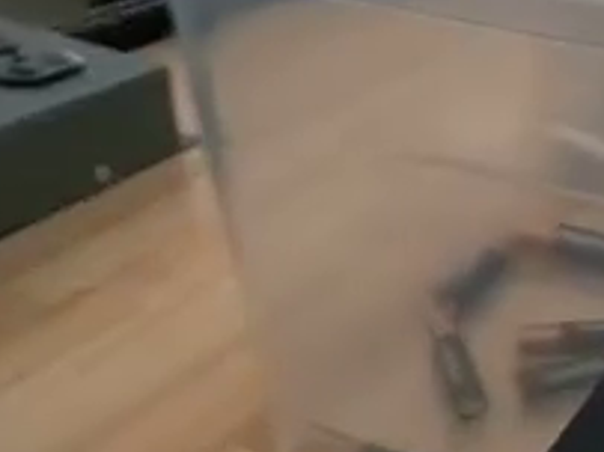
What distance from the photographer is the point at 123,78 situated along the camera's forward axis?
1.348 ft

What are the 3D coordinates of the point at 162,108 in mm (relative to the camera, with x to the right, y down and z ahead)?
(-54, -48, 425)

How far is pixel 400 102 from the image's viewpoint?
0.18m

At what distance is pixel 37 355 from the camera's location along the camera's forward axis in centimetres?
32.9

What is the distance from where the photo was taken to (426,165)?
187 mm

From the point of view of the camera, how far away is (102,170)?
0.41m

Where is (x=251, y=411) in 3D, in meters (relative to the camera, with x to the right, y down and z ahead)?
(-0.013, 0.054, 0.295)

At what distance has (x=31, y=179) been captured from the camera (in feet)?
1.28

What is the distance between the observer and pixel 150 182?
0.43 m

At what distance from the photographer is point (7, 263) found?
37.9 centimetres

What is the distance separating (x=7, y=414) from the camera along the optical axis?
0.30m
